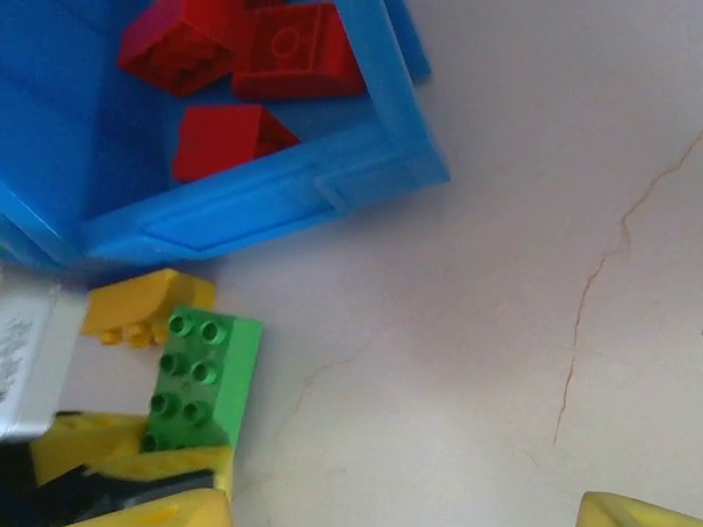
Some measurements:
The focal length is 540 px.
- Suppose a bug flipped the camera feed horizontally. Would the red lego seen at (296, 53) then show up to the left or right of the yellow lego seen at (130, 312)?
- left
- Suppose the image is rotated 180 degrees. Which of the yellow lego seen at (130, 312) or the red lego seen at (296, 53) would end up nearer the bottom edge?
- the red lego
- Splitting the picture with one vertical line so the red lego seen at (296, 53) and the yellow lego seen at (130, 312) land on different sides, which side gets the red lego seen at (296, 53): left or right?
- right
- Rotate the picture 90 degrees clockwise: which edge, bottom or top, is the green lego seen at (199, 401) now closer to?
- top
